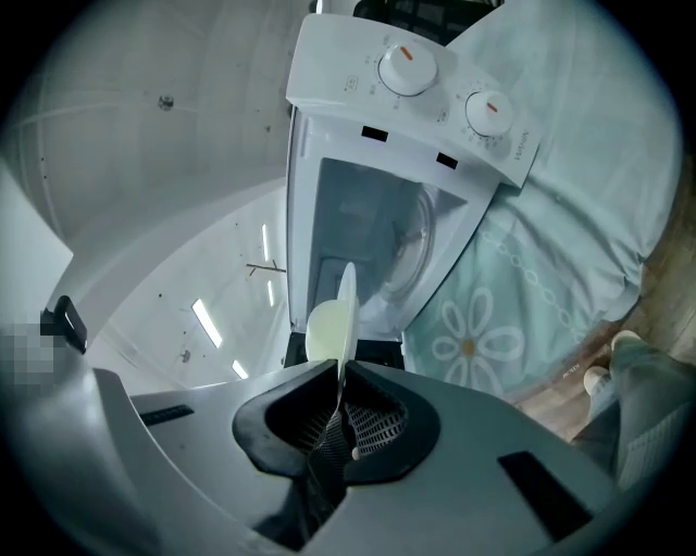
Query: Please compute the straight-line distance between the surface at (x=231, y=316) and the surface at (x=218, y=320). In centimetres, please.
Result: 44.6 cm
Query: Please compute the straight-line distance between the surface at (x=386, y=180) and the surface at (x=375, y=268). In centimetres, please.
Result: 23.6 cm
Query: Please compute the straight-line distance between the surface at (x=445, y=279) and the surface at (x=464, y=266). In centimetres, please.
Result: 4.5 cm
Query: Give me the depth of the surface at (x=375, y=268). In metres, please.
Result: 0.463 m
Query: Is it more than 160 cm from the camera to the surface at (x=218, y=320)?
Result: yes
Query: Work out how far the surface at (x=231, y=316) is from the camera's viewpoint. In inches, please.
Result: 142.0 in
